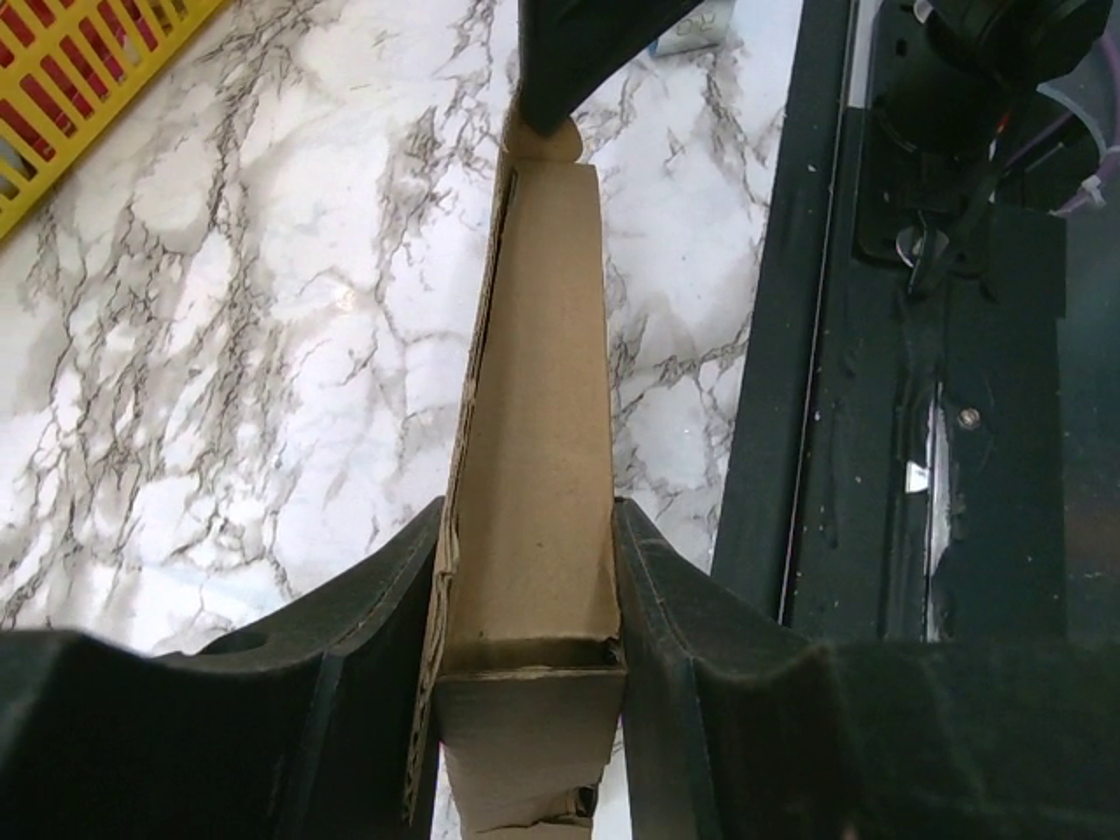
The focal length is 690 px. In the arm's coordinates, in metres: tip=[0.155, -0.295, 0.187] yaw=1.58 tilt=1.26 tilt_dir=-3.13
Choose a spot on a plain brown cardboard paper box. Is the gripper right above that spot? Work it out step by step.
Plain brown cardboard paper box: pixel (543, 438)
Going straight down, the gripper lands at: (535, 514)
Error right in the picture ≈ 0.002 m
Error up in the picture ≈ 0.014 m
Picture right, in the arm's axes = (cos(yaw), sin(yaw)) = (cos(1.58), sin(1.58)) = (-0.009, 1.000)
Picture up, in the arm's axes = (-sin(yaw), cos(yaw)) = (-1.000, -0.009)
Move = error right × picture right + error up × picture up = 0.002 × (-0.009, 1.000) + 0.014 × (-1.000, -0.009) = (-0.014, 0.002) m
Goal = tip + move = (0.155, -0.295) + (-0.014, 0.002) = (0.141, -0.293) m
Distance to move = √((-0.014)² + 0.002²) = 0.014 m
Lined up (within 0.02 m)? 0.014 < 0.02, so yes
